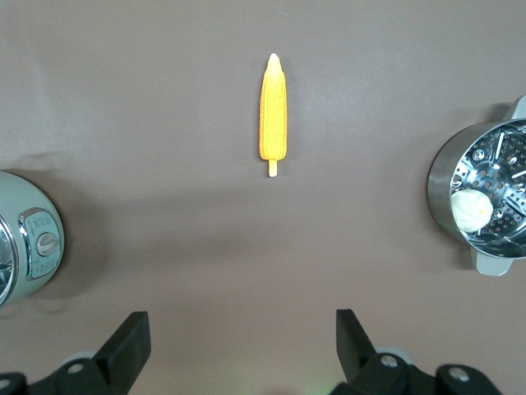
[request] Give me the depth of the white bun. Use a full sentence.
[reply] The z-distance from the camera to the white bun is 22.2 in.
[request] Planning a pinch grasp: is the white bun narrower than the 6 in finger gap? Yes or no?
[reply] yes
[request] If I'm looking through this camera, how far away is the perforated insert? Use a full sentence.
[reply] The distance from the camera to the perforated insert is 23.4 in.
